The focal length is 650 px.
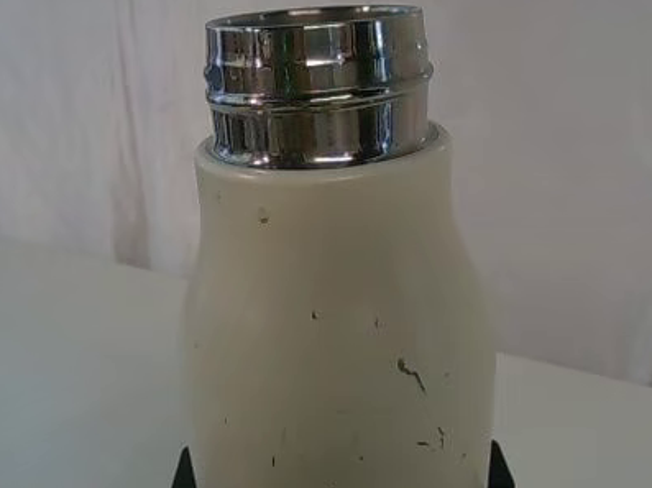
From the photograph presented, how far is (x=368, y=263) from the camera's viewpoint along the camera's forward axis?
11.3cm

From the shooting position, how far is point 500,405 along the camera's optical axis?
17.03 inches

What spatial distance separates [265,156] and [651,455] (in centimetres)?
36.6

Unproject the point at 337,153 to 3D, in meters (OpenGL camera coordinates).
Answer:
(0.002, 0.015, -0.109)

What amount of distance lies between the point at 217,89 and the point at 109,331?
0.46m

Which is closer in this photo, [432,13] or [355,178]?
[355,178]

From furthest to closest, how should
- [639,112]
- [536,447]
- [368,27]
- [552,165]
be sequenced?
1. [552,165]
2. [639,112]
3. [536,447]
4. [368,27]

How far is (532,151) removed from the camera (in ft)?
1.54

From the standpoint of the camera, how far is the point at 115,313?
1.858ft

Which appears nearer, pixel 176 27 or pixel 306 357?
pixel 306 357

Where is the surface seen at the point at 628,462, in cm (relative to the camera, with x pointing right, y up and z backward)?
(17.6, -12.8, -37.6)

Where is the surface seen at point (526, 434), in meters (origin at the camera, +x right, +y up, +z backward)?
(0.125, -0.119, -0.404)

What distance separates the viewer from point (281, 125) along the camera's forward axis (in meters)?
0.11

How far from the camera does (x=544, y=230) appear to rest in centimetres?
48.3

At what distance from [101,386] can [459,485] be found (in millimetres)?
379

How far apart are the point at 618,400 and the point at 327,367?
382mm

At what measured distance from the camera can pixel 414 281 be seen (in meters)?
0.12

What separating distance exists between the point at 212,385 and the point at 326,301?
0.107 ft

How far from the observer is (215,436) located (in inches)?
5.21

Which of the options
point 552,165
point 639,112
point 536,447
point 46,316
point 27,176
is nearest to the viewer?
point 536,447

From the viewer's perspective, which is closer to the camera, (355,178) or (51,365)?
(355,178)

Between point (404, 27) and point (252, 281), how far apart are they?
5.2 cm

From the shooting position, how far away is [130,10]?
0.60m
